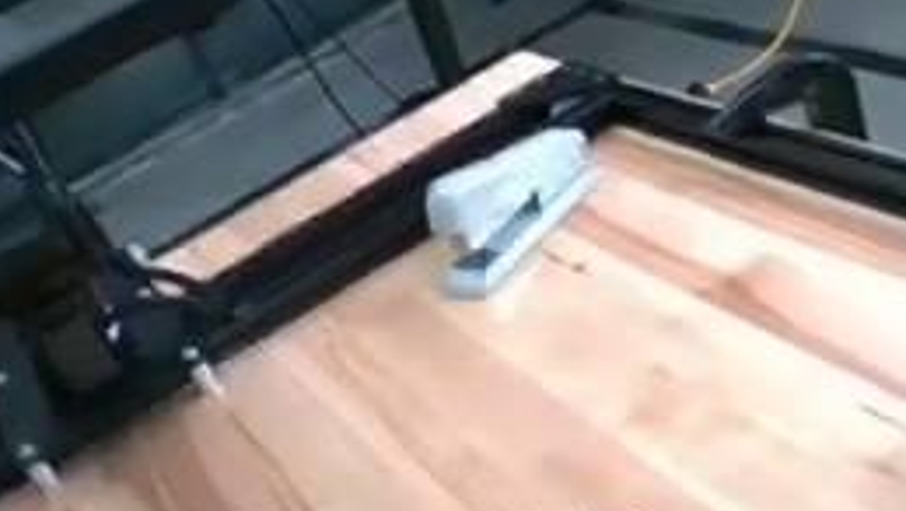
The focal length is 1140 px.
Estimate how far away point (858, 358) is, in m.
0.475
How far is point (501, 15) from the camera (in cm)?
356.9
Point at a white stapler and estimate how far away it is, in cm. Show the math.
Pixel: (508, 197)
Endpoints: (490, 159), (531, 248)
Size in the image = √((531 - 490)² + (248 - 159)²) = 98 px
Actual size ≈ 5.6 cm
Depth = focal length × actual size / size in the image = 1140 × 5.6 / 98 = 65.1 cm
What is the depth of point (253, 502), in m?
0.559
